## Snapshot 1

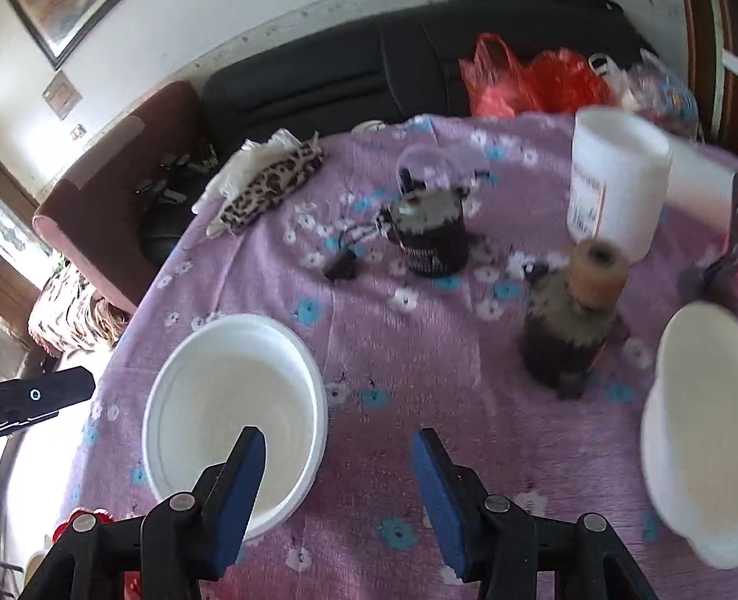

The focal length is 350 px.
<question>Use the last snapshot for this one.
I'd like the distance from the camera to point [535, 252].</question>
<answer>26.9 centimetres</answer>
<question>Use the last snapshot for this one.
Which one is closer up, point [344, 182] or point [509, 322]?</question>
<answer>Point [509, 322]</answer>
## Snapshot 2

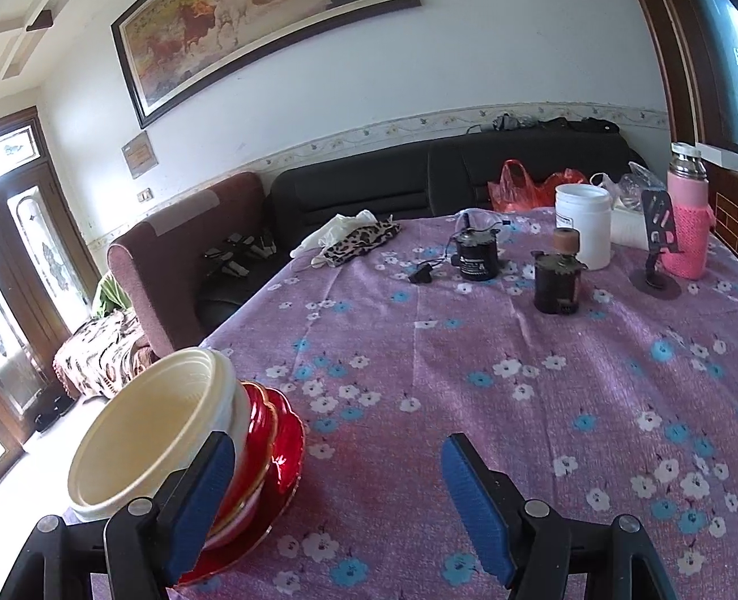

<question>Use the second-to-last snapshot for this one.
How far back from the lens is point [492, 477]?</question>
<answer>18.1 centimetres</answer>
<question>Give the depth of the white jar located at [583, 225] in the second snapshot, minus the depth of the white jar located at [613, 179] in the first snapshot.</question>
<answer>20.6 centimetres</answer>
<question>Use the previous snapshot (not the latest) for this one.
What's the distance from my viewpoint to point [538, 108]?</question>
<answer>77.4 centimetres</answer>
